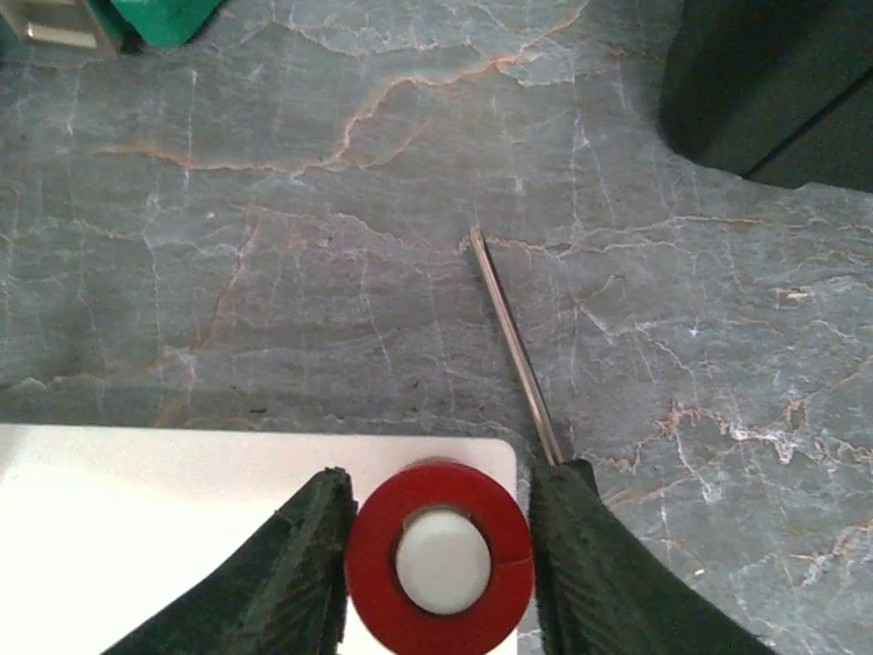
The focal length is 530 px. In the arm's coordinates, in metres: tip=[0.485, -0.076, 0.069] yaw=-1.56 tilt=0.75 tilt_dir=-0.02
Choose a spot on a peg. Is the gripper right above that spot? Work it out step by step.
Peg: pixel (441, 562)
Going straight down, the gripper lands at: (448, 520)
Gap right in the picture: about -0.001 m
Gap up in the picture: about -0.005 m
Picture right, in the arm's axes = (cos(yaw), sin(yaw)) = (cos(-1.56), sin(-1.56)) = (0.011, -1.000)
Picture up, in the arm's axes = (-sin(yaw), cos(yaw)) = (1.000, 0.011)
Move = gap right * picture right + gap up * picture up = -0.001 * (0.011, -1.000) + (-0.005) * (1.000, 0.011) = (-0.005, 0.001) m
Target = tip + move = (0.485, -0.076) + (-0.005, 0.001) = (0.480, -0.075) m
Length of the move = sqrt((-0.005)^2 + 0.001^2) = 0.005 m
Lined up (within 0.02 m)? 0.005 < 0.02, so yes
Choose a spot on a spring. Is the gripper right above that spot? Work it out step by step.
Spring: pixel (370, 560)
Going straight down, the gripper lands at: (448, 520)
Gap right in the picture: about -0.011 m
Gap up in the picture: about -0.005 m
Picture right, in the arm's axes = (cos(yaw), sin(yaw)) = (cos(-1.56), sin(-1.56)) = (0.011, -1.000)
Picture up, in the arm's axes = (-sin(yaw), cos(yaw)) = (1.000, 0.011)
Move = gap right * picture right + gap up * picture up = -0.011 * (0.011, -1.000) + (-0.005) * (1.000, 0.011) = (-0.005, 0.011) m
Target = tip + move = (0.485, -0.076) + (-0.005, 0.011) = (0.480, -0.065) m
Length of the move = sqrt((-0.005)^2 + 0.011^2) = 0.012 m
Lined up (within 0.02 m)? 0.012 < 0.02, so yes
